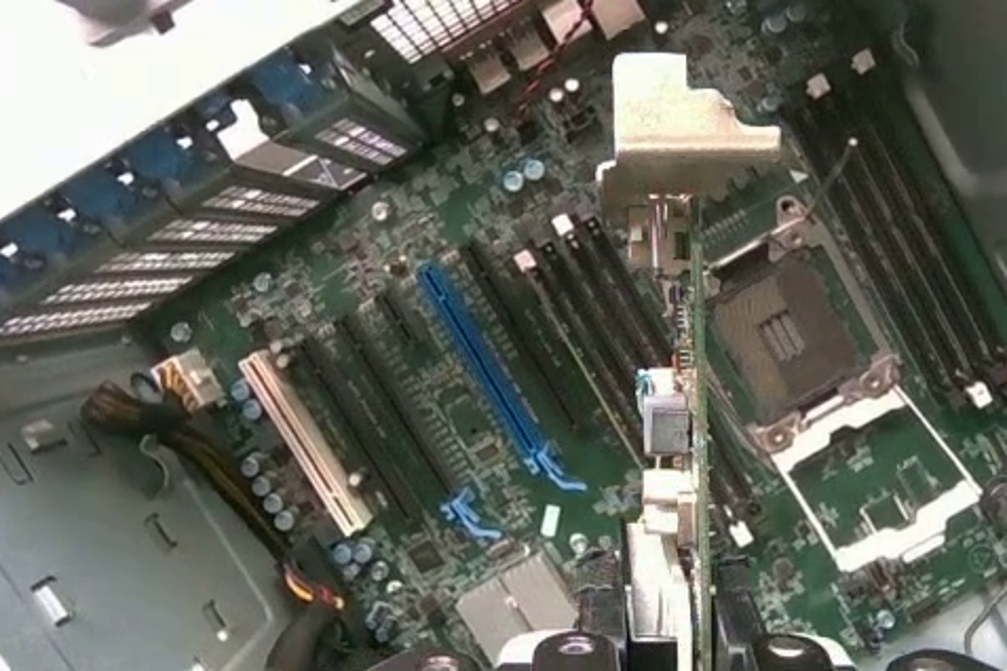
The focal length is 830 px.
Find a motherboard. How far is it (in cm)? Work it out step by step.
Position in the image: (457, 332)
Opposite edges: (335, 577), (943, 184)
Size in pixels = sqrt((943 - 335)^2 + (577 - 184)^2) = 724 px
Actual size ≈ 30.9 cm
Depth = focal length * actual size / size in pixels = 830 * 30.9 / 724 = 35.4 cm
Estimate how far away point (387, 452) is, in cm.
35.5
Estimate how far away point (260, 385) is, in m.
0.34
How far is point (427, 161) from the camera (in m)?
0.35
